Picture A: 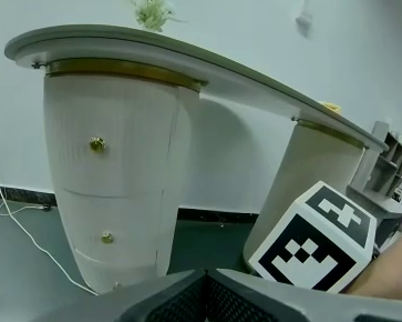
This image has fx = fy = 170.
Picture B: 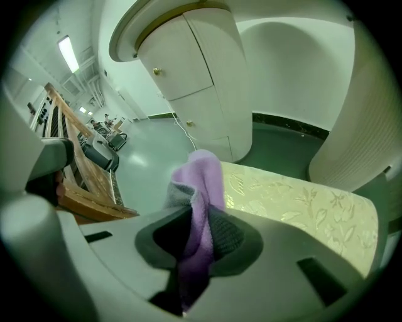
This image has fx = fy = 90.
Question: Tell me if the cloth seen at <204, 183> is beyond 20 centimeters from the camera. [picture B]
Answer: no

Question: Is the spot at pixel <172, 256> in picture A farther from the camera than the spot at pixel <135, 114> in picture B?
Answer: no

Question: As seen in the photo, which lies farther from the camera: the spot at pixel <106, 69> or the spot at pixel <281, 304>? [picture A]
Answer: the spot at pixel <106, 69>

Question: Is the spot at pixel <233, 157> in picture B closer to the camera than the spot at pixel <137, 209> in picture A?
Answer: no

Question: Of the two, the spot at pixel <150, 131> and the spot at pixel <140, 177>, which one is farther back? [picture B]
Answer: the spot at pixel <150, 131>

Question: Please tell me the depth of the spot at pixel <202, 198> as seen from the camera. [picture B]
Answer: about 10.3 centimeters

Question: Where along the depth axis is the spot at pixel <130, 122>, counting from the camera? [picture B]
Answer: about 328.4 centimeters

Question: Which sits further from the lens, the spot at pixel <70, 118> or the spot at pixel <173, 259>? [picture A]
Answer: the spot at pixel <173, 259>

